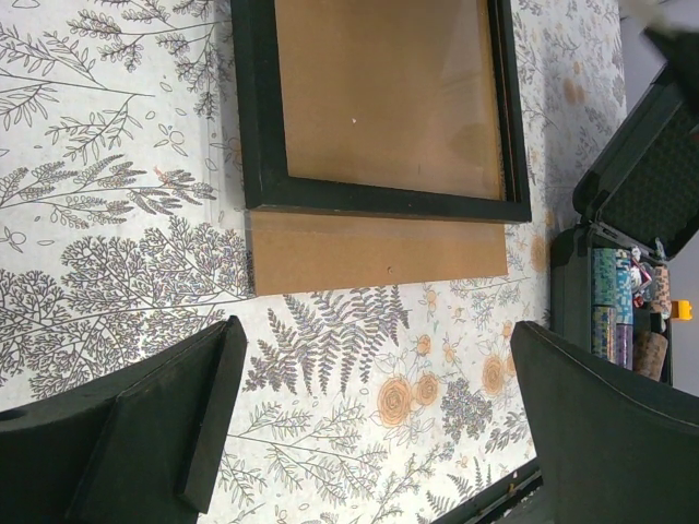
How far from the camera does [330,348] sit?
34.3 centimetres

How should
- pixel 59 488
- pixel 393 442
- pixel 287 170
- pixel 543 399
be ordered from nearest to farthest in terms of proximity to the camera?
pixel 59 488
pixel 543 399
pixel 287 170
pixel 393 442

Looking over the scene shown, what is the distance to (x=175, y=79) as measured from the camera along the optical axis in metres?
0.28

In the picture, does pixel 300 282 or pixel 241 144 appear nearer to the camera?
pixel 241 144

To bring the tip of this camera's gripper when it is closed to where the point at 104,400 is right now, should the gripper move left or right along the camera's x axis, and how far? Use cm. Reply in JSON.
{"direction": "left", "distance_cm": 5.2}

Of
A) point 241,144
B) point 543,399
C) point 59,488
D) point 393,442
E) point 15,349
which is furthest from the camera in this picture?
point 393,442

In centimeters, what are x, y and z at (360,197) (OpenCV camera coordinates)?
(0.9, -4.6, 33.2)

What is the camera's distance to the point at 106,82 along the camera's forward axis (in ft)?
0.85

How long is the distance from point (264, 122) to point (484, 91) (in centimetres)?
29.7

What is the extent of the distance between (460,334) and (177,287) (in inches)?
10.70

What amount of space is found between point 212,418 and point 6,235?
0.17 metres

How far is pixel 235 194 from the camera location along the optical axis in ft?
0.99

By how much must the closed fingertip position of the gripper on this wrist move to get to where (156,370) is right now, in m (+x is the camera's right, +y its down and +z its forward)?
(-0.049, 0.002, -0.048)

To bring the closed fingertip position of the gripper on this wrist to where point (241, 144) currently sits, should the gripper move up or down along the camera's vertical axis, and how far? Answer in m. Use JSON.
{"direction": "up", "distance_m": 0.092}

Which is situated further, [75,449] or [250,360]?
[250,360]

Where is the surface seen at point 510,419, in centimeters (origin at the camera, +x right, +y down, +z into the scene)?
(17.4, 17.1, 49.3)

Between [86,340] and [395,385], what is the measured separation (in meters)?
0.23

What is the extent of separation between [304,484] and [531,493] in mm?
323

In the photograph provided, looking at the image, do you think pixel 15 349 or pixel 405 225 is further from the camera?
pixel 405 225

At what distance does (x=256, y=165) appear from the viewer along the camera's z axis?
0.938 feet

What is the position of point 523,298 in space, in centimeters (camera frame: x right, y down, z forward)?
(20.1, 4.2, 52.6)

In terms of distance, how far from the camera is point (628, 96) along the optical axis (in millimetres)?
840

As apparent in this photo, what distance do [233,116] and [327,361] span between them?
7.01 inches

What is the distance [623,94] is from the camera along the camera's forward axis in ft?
2.63

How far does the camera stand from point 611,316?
1.755 feet

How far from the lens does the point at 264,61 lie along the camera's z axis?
297 millimetres

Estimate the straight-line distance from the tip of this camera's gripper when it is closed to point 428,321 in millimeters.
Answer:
277
